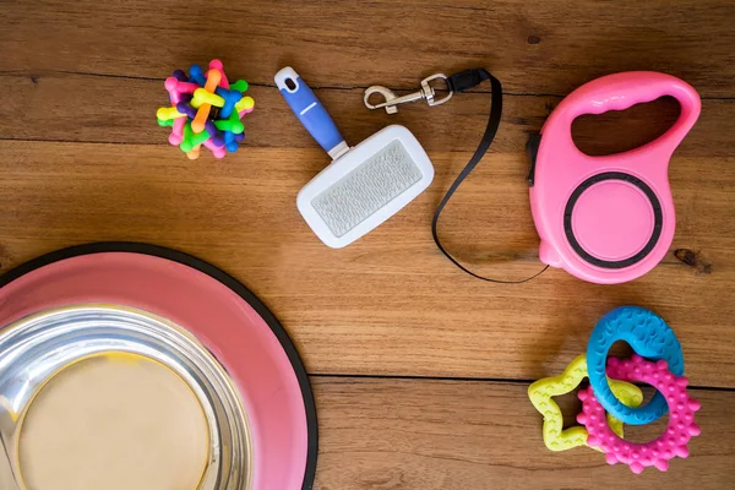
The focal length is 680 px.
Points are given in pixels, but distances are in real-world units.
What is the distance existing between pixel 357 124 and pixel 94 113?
0.24 meters

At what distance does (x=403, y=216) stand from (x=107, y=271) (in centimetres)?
27

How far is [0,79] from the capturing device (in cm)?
62

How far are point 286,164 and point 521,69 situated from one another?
24 centimetres

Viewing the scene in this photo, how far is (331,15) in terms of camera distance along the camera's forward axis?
2.07ft

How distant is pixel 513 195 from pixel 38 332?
44 cm

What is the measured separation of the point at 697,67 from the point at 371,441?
1.56 feet

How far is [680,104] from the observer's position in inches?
25.4

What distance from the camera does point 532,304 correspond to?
25.6 inches

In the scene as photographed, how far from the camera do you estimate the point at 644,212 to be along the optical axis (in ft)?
2.01

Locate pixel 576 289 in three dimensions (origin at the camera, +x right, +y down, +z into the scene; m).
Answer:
(0.20, 0.04, 0.65)

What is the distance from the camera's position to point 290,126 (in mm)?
631

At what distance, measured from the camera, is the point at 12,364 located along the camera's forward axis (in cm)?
59

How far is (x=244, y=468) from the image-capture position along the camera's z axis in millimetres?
603

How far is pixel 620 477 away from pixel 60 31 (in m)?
0.68

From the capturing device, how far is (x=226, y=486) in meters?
0.62

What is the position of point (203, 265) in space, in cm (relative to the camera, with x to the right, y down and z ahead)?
(-15, 2, 62)

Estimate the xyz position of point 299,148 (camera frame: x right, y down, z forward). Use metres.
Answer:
(-0.06, -0.09, 0.63)
